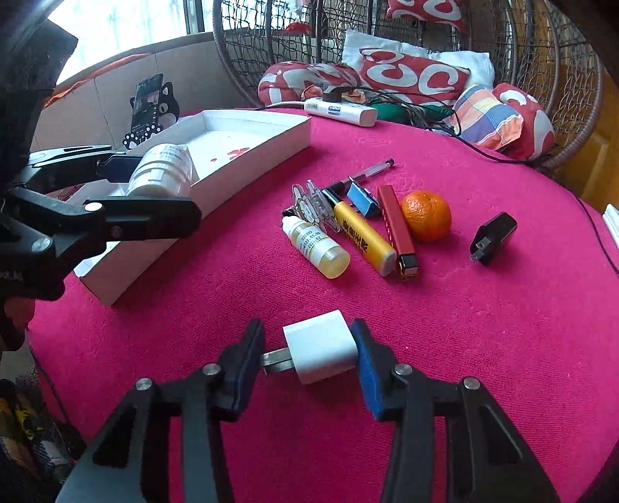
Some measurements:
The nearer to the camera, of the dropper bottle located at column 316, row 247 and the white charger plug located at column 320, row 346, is the white charger plug.
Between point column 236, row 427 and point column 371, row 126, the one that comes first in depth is point column 236, row 427.
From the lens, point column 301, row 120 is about 10.5 inches away.
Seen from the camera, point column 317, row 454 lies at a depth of 3.3 inches.
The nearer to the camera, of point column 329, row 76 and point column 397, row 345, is point column 397, row 345.
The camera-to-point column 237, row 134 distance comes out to 13.2 inches.
